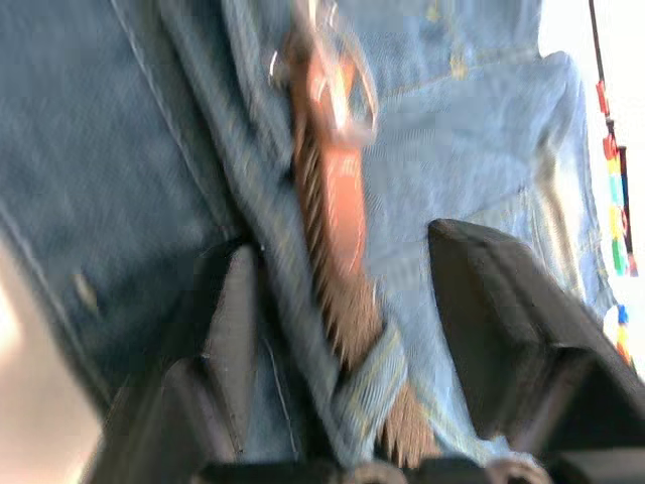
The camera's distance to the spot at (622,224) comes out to 0.558 m.
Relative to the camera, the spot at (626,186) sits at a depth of 0.582 m.
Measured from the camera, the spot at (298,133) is 0.097 m away.
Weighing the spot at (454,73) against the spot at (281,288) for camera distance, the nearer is the spot at (281,288).
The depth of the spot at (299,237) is 0.099 m.
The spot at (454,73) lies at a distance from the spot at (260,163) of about 0.151 m.
